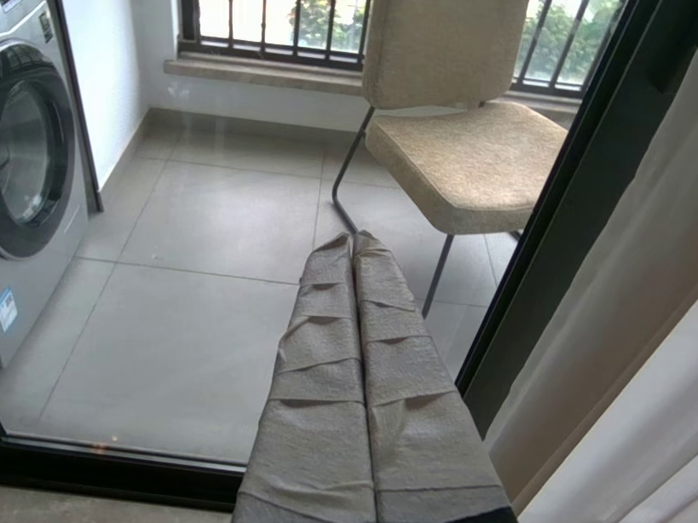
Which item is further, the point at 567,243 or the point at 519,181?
the point at 519,181

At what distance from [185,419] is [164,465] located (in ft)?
0.643

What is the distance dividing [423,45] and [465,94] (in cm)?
23.6

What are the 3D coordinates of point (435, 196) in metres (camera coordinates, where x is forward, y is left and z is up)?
(1.371, -0.208, 0.154)

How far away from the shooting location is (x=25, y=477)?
1055 millimetres

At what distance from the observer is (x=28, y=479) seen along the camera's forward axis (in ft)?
3.461

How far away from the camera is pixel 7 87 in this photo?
106.6 centimetres

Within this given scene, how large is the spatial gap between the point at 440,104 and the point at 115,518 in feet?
4.649

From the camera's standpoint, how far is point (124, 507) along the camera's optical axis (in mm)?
1044

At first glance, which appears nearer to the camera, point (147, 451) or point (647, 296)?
point (647, 296)

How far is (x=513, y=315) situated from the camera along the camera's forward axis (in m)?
0.697

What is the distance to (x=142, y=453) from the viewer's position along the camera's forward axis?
1083 mm

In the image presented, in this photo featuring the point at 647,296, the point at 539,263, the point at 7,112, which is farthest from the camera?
the point at 7,112

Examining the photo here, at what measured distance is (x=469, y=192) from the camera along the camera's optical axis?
1387mm

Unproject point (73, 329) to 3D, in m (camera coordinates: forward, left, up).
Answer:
(1.385, 0.719, -0.179)

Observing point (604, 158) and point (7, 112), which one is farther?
point (7, 112)

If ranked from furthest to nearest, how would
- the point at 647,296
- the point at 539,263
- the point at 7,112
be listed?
the point at 7,112
the point at 539,263
the point at 647,296

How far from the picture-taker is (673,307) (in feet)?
1.514

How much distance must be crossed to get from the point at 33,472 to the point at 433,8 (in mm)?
1504

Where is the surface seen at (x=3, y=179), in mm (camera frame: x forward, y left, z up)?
(1096, 714, 170)

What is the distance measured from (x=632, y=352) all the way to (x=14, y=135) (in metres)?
1.196

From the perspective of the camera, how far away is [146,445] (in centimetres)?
118.6

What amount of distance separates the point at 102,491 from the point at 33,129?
813 mm
